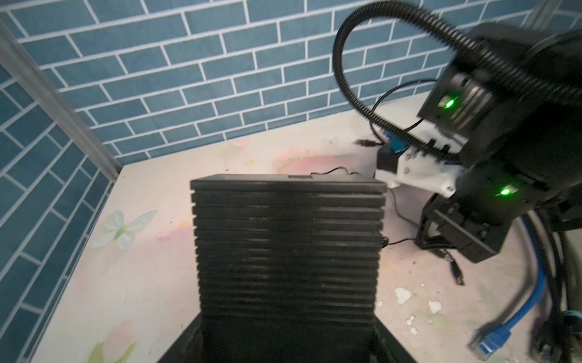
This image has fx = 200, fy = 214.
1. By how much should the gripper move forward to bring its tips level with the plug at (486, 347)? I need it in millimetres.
62 millimetres.
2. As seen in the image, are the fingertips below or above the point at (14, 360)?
Above.
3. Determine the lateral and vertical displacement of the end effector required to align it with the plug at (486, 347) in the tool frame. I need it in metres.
Right: 0.216 metres and down: 0.138 metres.
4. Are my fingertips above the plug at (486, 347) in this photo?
Yes.
